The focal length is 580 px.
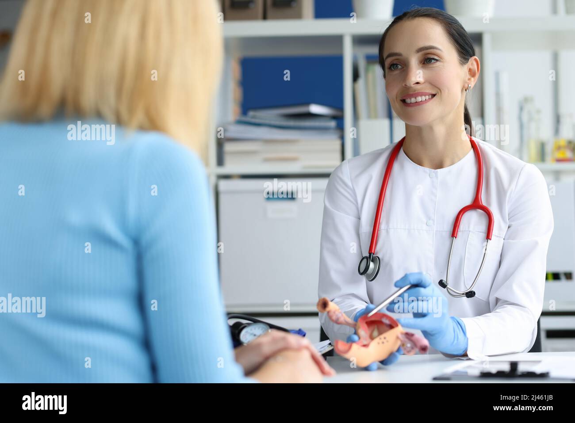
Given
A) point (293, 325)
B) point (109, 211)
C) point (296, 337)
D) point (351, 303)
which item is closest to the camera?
point (109, 211)

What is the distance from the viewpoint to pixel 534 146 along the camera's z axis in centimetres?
216

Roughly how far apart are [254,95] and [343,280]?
1.47 m

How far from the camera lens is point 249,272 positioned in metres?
2.10

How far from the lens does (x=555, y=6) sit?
265cm

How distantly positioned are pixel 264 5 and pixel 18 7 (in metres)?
1.51

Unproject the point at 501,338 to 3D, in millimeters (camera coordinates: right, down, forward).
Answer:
(425, 253, 1157)

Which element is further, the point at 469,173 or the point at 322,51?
the point at 322,51

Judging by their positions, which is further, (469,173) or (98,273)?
(469,173)

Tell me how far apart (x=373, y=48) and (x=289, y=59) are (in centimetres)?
58

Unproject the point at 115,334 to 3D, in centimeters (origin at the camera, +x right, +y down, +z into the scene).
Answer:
(-17, 12, 58)

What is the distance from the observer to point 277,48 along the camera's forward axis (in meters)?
2.27

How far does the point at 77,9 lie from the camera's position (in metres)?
0.63

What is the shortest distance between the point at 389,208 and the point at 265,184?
0.70 meters

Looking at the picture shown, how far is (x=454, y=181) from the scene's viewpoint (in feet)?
4.90

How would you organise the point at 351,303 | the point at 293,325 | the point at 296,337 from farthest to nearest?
the point at 293,325
the point at 351,303
the point at 296,337

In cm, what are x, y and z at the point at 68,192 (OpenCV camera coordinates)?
(-21, -2, 57)

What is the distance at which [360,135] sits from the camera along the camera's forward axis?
2119mm

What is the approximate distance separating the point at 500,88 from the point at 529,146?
25 centimetres

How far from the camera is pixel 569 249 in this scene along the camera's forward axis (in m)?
2.05

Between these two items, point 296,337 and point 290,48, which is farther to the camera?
point 290,48

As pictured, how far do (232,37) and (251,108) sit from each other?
0.60 m

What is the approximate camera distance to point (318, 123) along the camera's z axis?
83.3 inches
